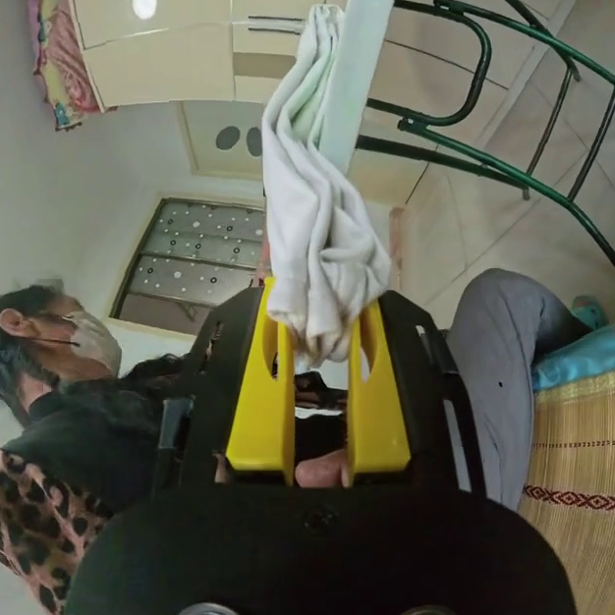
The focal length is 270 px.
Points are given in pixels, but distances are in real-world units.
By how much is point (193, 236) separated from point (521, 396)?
3346 mm

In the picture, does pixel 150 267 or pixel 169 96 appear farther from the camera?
pixel 150 267

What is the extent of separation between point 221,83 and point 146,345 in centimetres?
233.4

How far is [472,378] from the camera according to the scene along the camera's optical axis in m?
0.364

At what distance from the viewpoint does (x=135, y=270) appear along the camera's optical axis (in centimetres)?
289.4

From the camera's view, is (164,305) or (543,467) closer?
(543,467)

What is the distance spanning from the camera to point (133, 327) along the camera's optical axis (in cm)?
253.7

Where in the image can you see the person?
(70,422)

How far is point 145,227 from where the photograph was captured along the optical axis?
2.999 meters

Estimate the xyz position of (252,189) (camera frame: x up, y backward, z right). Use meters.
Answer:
(1.434, -3.160, -0.675)

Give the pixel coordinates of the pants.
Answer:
(317, 216)

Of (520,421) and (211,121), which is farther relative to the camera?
(211,121)

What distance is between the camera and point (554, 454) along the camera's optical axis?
0.830 ft

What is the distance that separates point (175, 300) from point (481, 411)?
3002 millimetres

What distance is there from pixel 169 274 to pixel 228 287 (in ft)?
2.412

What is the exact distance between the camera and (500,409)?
32.2 cm

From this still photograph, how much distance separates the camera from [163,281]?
9.404 ft

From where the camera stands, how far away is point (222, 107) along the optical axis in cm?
223.9

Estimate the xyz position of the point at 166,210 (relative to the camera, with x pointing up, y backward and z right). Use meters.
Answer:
(1.233, -3.164, -1.805)
